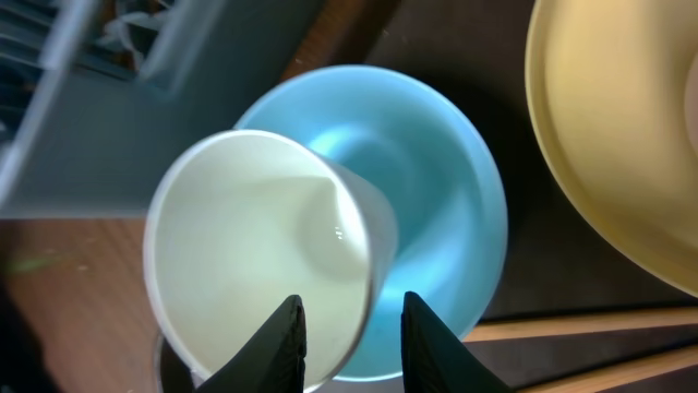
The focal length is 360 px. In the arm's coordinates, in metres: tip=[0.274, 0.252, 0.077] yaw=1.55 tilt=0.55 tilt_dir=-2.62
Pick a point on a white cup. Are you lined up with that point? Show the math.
White cup: at (241, 240)
Where the gripper would land: (396, 274)
Error right in the image ≈ -0.049 m
Error up in the image ≈ 0.018 m
Image right, in the arm's axes = (cos(yaw), sin(yaw)) = (cos(1.55), sin(1.55)) = (0.021, 1.000)
Image up, in the arm's axes = (-sin(yaw), cos(yaw)) = (-1.000, 0.021)
Move = error right × image right + error up × image up = -0.049 × (0.021, 1.000) + 0.018 × (-1.000, 0.021) = (-0.019, -0.049) m
Goal = tip + move = (0.274, 0.252) + (-0.019, -0.049) = (0.255, 0.203) m
Distance to move = √((-0.019)² + (-0.049)²) = 0.053 m
Lined up (within 0.02 m)? 0.053 ≥ 0.02, so no
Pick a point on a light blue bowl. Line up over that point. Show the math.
Light blue bowl: at (447, 187)
Where the gripper would land: (396, 274)
Error right in the image ≈ 0.024 m
Error up in the image ≈ 0.041 m
Image right, in the arm's axes = (cos(yaw), sin(yaw)) = (cos(1.55), sin(1.55)) = (0.021, 1.000)
Image up, in the arm's axes = (-sin(yaw), cos(yaw)) = (-1.000, 0.021)
Move = error right × image right + error up × image up = 0.024 × (0.021, 1.000) + 0.041 × (-1.000, 0.021) = (-0.040, 0.025) m
Goal = tip + move = (0.274, 0.252) + (-0.040, 0.025) = (0.234, 0.277) m
Distance to move = √((-0.040)² + 0.025²) = 0.047 m
Lined up before the move (within 0.02 m)? 0.047 ≥ 0.02, so no
